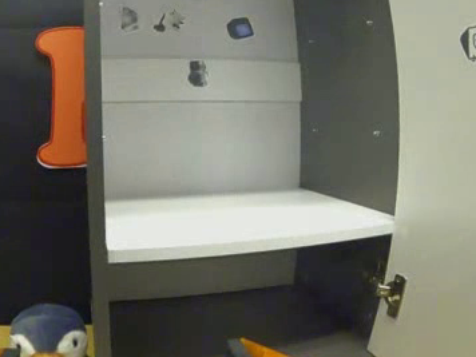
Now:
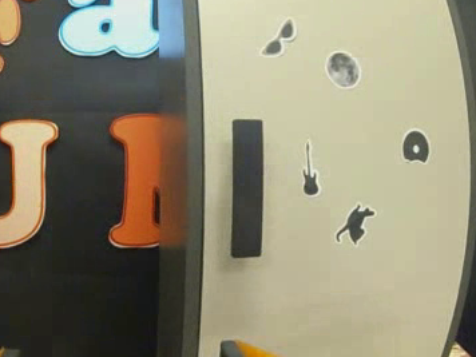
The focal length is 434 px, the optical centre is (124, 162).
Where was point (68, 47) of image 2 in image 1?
out of view
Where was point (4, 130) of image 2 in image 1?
out of view
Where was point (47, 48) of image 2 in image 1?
out of view
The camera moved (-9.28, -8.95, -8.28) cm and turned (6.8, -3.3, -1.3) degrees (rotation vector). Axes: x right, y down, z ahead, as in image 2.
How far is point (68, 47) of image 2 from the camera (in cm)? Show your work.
Match in image 1: out of view, so can't triangulate
Estimated depth ≈ 95.6 cm
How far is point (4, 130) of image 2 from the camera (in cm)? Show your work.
Match in image 1: out of view, so can't triangulate
Estimated depth ≈ 93.1 cm
